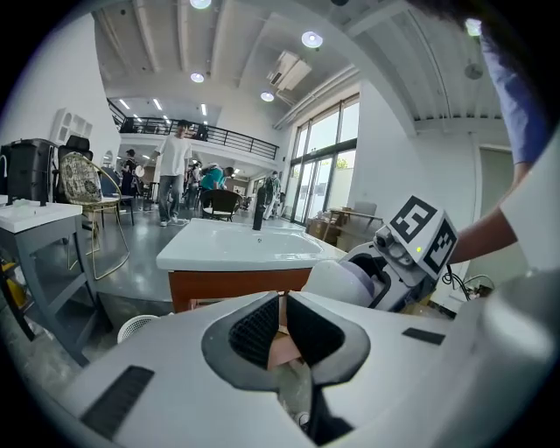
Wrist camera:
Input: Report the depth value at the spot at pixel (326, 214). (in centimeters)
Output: approx. 277.5 centimeters
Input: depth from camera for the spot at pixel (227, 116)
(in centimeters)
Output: approx. 460.1 centimeters
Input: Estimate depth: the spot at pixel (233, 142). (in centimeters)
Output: approx. 508.1 centimeters
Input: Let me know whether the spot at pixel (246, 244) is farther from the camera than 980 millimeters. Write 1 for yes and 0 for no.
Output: 0
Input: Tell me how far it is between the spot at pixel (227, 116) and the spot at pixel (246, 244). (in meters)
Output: approx. 6.791 meters
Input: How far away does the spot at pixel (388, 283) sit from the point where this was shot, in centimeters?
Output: approx. 13.7 centimeters
